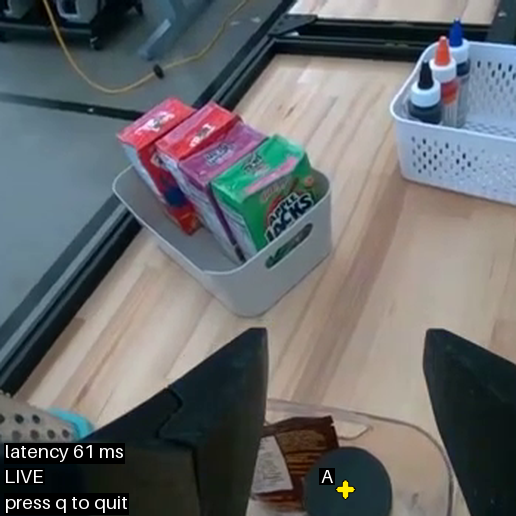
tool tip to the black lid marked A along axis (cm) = 9.3
